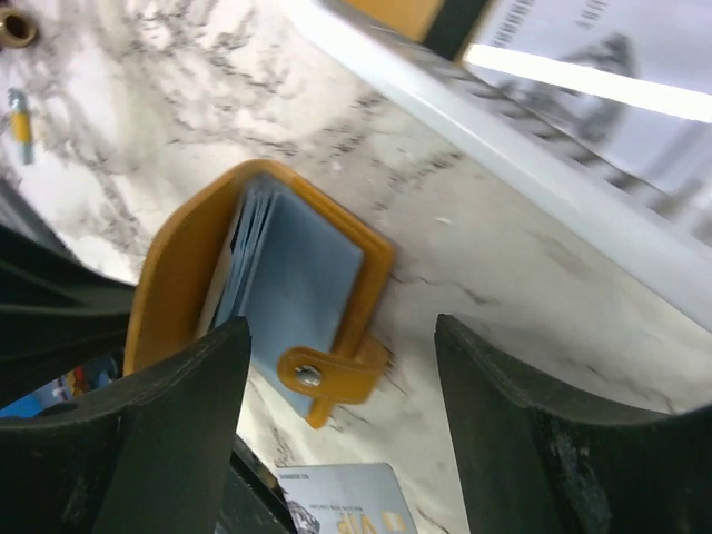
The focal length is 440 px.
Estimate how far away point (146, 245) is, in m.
0.280
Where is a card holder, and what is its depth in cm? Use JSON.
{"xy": [305, 278], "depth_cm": 17.4}
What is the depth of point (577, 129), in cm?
10.3
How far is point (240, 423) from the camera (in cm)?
25.3
